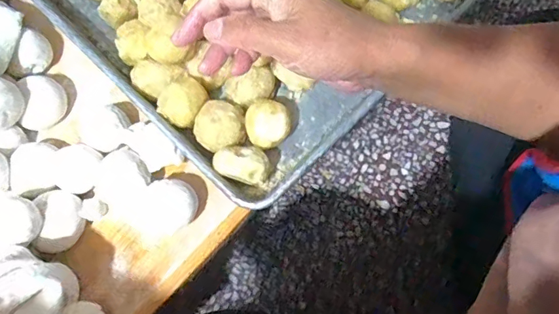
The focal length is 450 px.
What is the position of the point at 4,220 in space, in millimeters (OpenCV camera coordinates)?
(-252, 58, 415)

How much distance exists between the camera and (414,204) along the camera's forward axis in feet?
2.380

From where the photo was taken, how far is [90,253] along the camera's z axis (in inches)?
18.30

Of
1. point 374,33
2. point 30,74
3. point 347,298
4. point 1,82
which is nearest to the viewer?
point 374,33

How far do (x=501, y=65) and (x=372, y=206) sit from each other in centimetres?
45.7

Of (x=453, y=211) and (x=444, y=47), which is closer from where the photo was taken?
(x=444, y=47)

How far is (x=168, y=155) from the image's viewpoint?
0.482 metres

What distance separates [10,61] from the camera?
0.480 m

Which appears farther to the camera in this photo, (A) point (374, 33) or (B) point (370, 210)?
(B) point (370, 210)

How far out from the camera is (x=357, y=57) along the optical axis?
0.281 metres

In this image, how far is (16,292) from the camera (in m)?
0.376

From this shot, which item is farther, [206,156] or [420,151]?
[420,151]

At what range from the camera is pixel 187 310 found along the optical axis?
666mm

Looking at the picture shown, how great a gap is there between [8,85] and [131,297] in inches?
9.69

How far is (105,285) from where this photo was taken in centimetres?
45.6

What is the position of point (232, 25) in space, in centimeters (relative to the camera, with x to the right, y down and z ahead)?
(-3.0, -8.3, 28.6)

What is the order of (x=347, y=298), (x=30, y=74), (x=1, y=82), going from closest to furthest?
1. (x=1, y=82)
2. (x=30, y=74)
3. (x=347, y=298)

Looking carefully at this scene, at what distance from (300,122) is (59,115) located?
0.268 m

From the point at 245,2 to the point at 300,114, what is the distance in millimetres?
209

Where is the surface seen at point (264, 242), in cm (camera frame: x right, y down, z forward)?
(-2.3, 13.5, 71.5)

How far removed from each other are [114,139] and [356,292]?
16.94 inches

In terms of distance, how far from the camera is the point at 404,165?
0.747 meters

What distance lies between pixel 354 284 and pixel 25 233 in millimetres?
467
